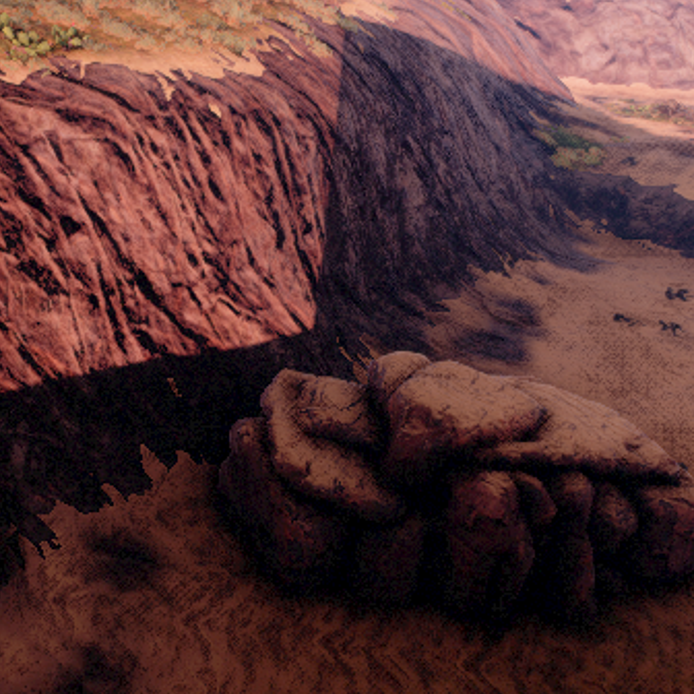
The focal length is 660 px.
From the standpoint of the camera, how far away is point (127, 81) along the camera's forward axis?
9.29 m

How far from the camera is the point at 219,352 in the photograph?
9335mm

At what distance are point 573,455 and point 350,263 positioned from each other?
20.3 ft

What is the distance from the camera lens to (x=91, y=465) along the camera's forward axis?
25.5ft

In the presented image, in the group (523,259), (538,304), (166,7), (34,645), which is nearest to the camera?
(34,645)

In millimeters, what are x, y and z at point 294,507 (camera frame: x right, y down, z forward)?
(-589, 1664, 6917)

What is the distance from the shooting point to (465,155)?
1722 centimetres

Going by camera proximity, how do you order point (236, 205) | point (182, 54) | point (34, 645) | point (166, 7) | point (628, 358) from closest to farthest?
point (34, 645)
point (236, 205)
point (182, 54)
point (166, 7)
point (628, 358)

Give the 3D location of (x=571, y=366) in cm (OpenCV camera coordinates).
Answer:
(393, 34, 1293)

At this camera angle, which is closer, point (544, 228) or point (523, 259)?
point (523, 259)

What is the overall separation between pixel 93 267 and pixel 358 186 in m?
6.04

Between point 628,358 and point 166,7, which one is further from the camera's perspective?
point 628,358

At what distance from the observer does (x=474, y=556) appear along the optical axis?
698 centimetres

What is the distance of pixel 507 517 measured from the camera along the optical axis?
6.82 m

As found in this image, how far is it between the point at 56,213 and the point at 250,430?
3807 mm

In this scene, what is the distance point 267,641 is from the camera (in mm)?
6664

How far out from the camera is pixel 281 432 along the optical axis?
23.6ft

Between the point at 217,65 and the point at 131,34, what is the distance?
1.53 meters

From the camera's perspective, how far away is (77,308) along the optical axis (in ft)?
26.6

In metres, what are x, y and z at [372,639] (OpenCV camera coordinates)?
(0.21, 2.98, 6.94)

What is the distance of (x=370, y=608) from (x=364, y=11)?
1482 cm

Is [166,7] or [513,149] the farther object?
[513,149]

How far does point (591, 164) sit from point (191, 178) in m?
15.6
